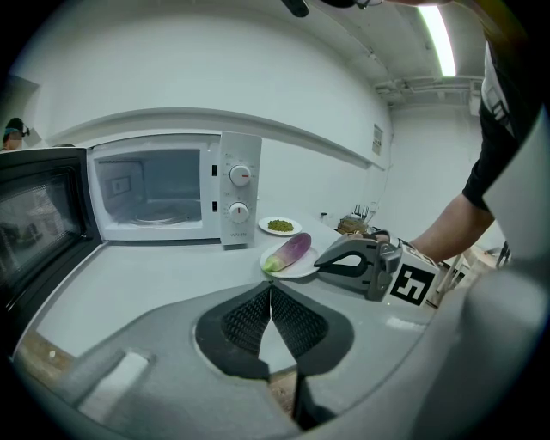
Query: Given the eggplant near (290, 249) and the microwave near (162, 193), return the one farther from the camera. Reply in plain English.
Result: That's the microwave.
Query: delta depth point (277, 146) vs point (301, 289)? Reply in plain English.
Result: About 4.2 feet further away.
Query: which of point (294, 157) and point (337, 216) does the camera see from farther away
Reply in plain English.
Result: Point (337, 216), it's more distant.
